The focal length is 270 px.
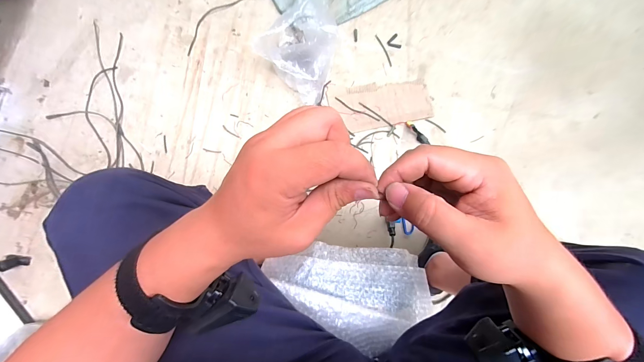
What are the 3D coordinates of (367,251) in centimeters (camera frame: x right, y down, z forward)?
(9.2, 14.2, 55.0)

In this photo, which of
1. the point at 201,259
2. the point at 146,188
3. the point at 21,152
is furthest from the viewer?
the point at 21,152

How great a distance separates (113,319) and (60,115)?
88.7 cm

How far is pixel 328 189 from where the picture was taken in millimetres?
173

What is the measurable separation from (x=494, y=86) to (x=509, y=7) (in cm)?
27.3

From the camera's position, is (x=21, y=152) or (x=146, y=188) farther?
(x=21, y=152)

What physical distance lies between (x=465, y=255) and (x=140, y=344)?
0.251 m

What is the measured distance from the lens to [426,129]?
789 mm

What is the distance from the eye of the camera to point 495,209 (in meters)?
0.161

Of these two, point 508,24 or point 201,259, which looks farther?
point 508,24

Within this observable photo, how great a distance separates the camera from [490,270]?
15.9cm

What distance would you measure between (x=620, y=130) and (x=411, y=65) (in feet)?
2.108

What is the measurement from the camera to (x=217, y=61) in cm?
82.0

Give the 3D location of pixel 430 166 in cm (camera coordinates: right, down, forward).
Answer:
(7.0, -0.9, 17.6)

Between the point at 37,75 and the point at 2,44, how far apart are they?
0.163 metres

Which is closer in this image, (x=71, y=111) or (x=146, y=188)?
(x=146, y=188)

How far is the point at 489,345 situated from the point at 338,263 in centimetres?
32.8

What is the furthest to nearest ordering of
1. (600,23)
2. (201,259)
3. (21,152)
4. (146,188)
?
(600,23)
(21,152)
(146,188)
(201,259)

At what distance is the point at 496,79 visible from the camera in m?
0.850

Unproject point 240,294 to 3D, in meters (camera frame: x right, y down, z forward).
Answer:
(-0.069, 0.095, 0.229)

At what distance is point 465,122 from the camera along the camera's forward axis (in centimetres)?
81.4

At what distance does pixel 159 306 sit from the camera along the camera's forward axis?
19.1 centimetres

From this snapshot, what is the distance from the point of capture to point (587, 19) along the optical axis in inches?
33.86
